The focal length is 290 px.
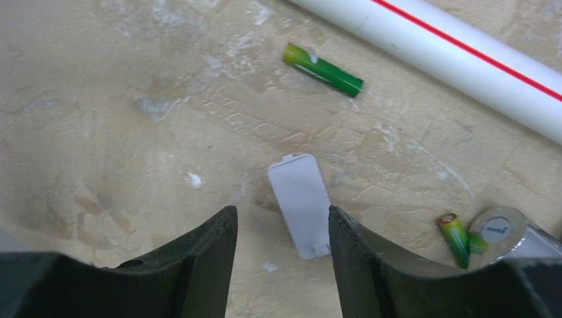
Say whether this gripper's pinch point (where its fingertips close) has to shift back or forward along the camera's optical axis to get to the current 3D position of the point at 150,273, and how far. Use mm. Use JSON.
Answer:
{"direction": "back", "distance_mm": 95}

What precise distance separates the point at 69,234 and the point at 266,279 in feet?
0.432

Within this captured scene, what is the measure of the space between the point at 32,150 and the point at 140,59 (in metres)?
0.092

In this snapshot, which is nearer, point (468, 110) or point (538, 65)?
point (538, 65)

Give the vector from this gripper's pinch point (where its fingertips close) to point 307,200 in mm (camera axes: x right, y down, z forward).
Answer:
(14, -4, 19)

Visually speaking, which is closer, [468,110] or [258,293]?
[468,110]

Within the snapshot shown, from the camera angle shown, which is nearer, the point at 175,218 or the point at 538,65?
the point at 538,65

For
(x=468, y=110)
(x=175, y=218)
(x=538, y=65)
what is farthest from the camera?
(x=175, y=218)

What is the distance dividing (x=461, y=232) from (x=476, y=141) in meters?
0.050

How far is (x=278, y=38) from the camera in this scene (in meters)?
0.150

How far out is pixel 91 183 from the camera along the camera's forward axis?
177 mm

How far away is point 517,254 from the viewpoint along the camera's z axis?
134 mm

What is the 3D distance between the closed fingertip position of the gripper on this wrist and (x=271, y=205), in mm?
23

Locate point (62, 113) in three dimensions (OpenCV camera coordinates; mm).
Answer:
(-133, -29, 169)

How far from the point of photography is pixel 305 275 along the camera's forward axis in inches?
7.00

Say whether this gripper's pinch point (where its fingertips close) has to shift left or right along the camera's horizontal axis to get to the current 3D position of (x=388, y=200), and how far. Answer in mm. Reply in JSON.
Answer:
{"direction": "right", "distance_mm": 60}

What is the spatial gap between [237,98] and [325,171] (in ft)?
0.209

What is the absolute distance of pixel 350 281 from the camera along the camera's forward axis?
3.72 inches

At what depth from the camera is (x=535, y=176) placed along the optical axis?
0.154 metres

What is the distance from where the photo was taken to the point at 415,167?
0.158 meters

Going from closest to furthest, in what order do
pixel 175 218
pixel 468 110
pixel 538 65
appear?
pixel 538 65 → pixel 468 110 → pixel 175 218

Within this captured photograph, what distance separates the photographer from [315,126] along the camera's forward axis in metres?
0.158

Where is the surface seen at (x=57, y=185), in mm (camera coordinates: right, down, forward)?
(-144, 14, 179)

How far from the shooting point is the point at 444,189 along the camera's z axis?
0.524 ft

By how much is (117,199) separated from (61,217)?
43mm

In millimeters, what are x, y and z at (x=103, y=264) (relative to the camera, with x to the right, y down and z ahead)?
(-121, 67, 188)

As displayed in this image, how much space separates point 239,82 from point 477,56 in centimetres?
11.2
